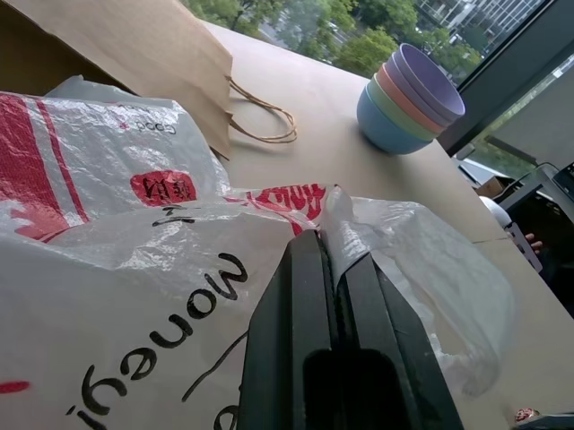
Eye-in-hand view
* **extra depth of the spot at pixel column 420, row 239 over the spot at pixel column 363, row 267:** 4.9 centimeters
* **the spot at pixel column 186, row 365 camera range:** 9.5 centimeters
* **camera depth of the spot at pixel column 391, row 170:** 53.7 centimeters
* **distance between the spot at pixel column 352, row 325 and the spot at pixel column 391, row 170:** 50.2 centimeters
